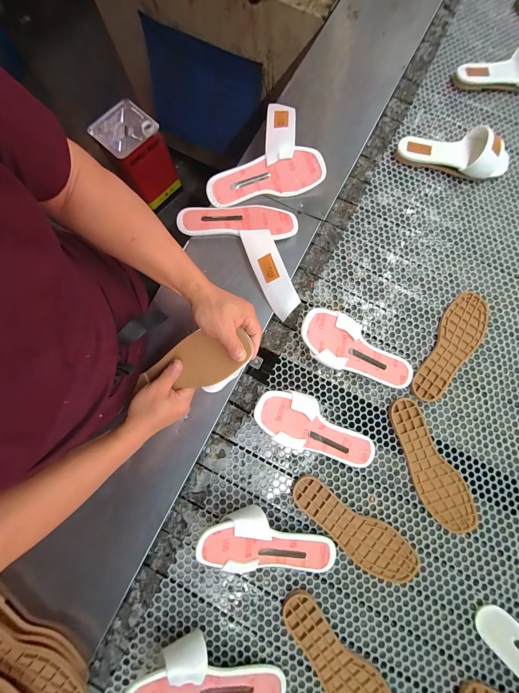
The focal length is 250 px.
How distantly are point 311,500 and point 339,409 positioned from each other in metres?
0.180

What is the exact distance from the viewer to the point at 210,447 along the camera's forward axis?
0.501m

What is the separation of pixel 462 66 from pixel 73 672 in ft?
4.815

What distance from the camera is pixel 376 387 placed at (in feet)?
1.706

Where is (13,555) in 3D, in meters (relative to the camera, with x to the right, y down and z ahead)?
(-0.271, 0.230, 0.278)

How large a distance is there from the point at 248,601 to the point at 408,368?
1.737 feet

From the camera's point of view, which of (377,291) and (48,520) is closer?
(48,520)

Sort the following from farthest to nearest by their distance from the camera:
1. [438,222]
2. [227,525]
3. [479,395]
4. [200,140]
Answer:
[200,140] > [438,222] > [479,395] > [227,525]

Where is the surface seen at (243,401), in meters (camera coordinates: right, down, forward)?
(-0.034, 0.112, 0.516)

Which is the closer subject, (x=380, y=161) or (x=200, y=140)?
(x=380, y=161)

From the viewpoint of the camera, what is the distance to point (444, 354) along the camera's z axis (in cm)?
52.0

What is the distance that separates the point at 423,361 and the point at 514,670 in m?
0.514

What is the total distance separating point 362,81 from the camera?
2.125ft

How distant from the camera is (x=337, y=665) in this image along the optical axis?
0.438 m

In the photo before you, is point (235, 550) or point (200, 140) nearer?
point (235, 550)

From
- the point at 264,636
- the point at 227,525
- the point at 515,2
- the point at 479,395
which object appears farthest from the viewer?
the point at 515,2

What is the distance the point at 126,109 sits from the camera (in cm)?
113.2

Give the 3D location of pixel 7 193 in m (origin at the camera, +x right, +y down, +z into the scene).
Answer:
(-0.190, -0.115, 0.190)

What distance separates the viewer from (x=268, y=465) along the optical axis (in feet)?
1.635

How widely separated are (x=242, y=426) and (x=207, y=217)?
0.454 metres

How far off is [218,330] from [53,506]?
0.291m

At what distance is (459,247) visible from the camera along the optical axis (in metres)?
0.566

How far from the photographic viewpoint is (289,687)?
438 millimetres
